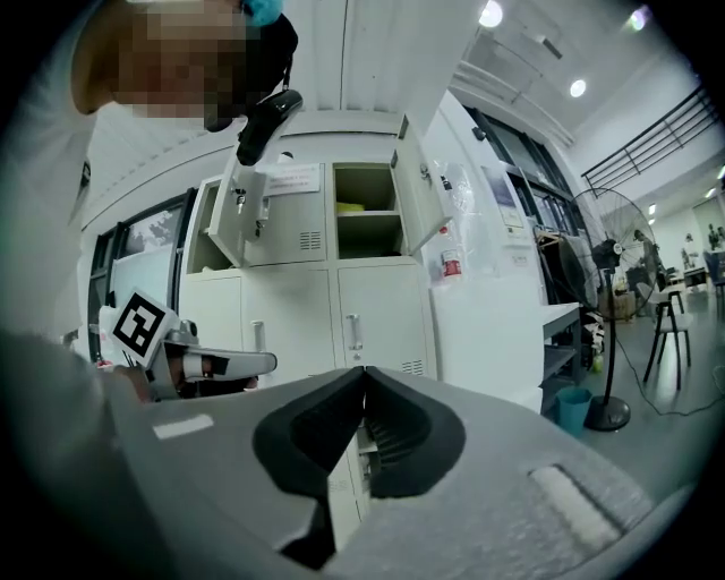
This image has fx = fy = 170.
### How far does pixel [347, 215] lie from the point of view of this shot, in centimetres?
Around 59.9 centimetres.

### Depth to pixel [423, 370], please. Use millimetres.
Approximately 491 millimetres.

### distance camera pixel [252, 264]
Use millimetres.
I'd estimate 481 millimetres.

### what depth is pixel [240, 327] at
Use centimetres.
It's roughly 44.5 centimetres from the lens.

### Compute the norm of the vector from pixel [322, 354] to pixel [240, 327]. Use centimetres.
It's about 26.2 centimetres.

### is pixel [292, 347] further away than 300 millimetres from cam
yep

